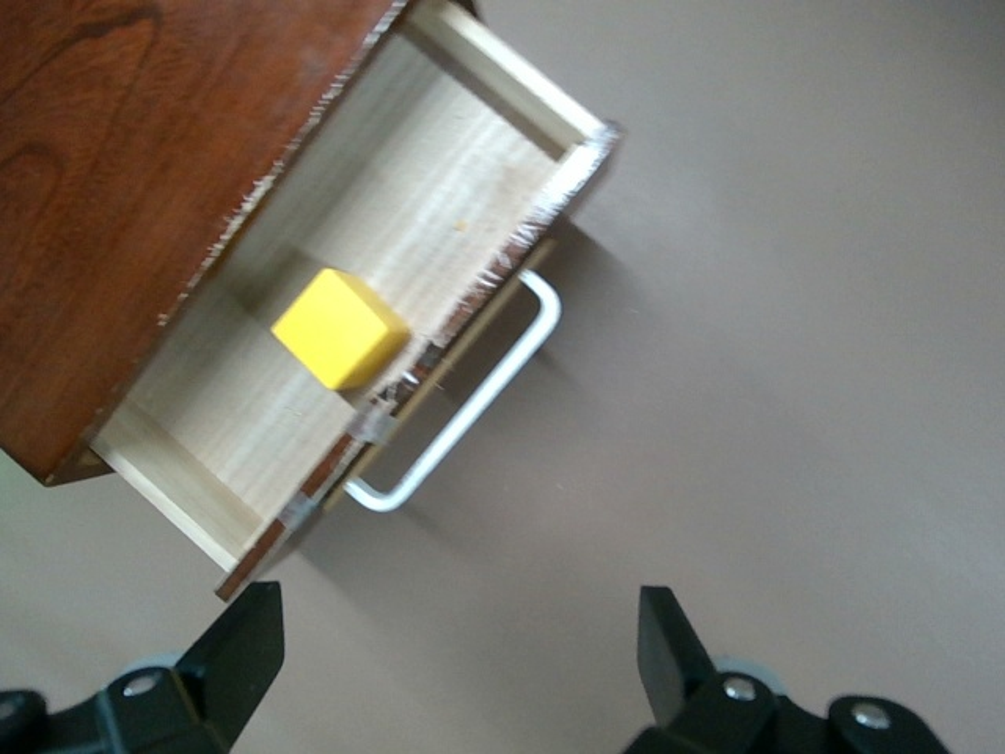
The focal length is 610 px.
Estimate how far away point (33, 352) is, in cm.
31.6
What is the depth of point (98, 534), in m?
0.54
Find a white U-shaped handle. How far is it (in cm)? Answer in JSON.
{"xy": [388, 501], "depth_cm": 35.1}
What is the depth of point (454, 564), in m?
0.50
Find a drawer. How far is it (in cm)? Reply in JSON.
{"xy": [451, 153], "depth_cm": 36.9}
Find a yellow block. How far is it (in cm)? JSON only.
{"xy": [343, 333], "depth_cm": 33.3}
